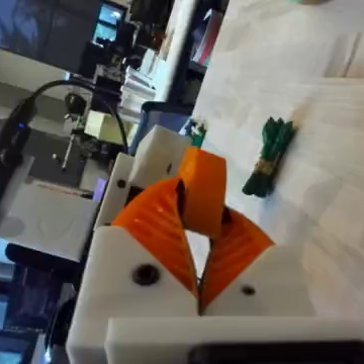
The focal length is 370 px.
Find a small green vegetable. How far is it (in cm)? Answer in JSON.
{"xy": [267, 157], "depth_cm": 43.9}
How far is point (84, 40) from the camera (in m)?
6.951
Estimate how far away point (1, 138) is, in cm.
35.9
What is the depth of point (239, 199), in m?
0.524
